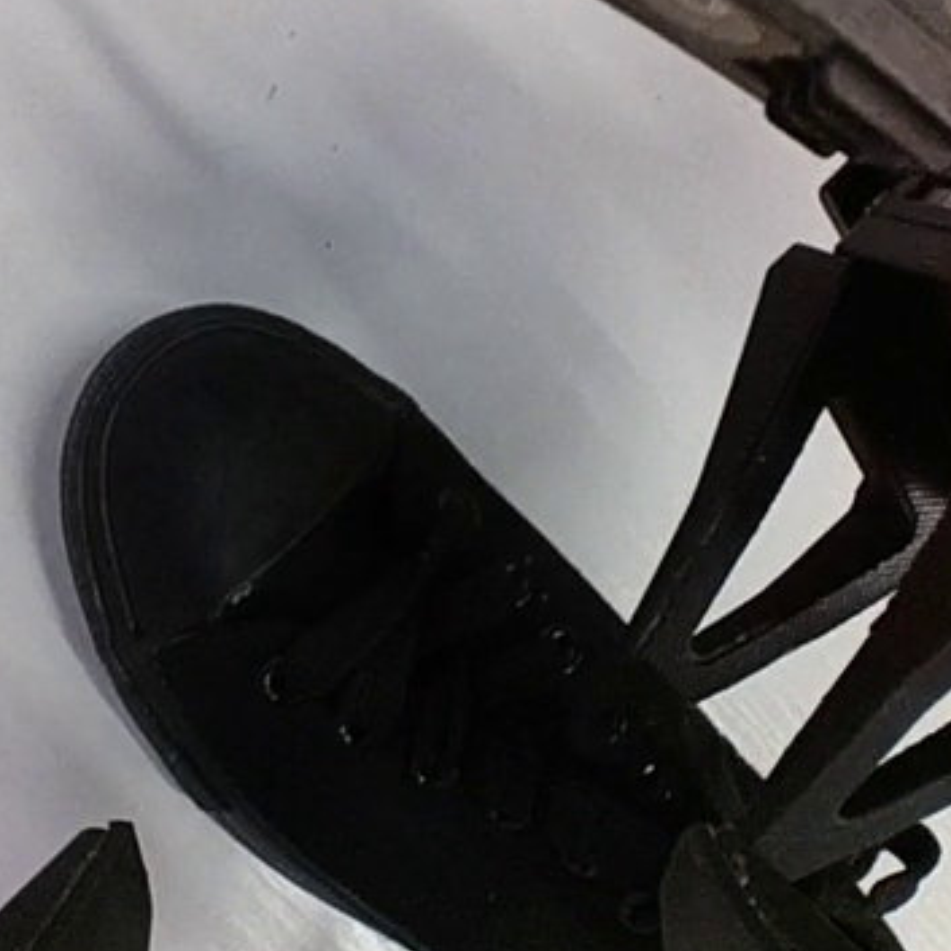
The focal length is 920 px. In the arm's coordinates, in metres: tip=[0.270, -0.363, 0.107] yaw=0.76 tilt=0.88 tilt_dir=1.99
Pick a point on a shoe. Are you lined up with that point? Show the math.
Shoe: at (362, 658)
Where the gripper would land if it went straight down: (277, 817)
Gap right in the image ≈ 0.011 m
Gap up in the image ≈ 0.030 m
Image right, in the arm's axes = (cos(yaw), sin(yaw)) = (cos(0.76), sin(0.76)) = (0.725, 0.689)
Image up, in the arm's axes = (-sin(yaw), cos(yaw)) = (-0.689, 0.725)
Move = gap right · image right + gap up · image up = 0.011 · (0.725, 0.689) + 0.030 · (-0.689, 0.725) = (-0.013, 0.029) m
Target = tip + move = (0.270, -0.363) + (-0.013, 0.029) = (0.257, -0.334) m
Length of the move = √((-0.013)² + 0.029²) = 0.032 m
Lined up (within 0.02 m)? 0.032 ≥ 0.02, so no
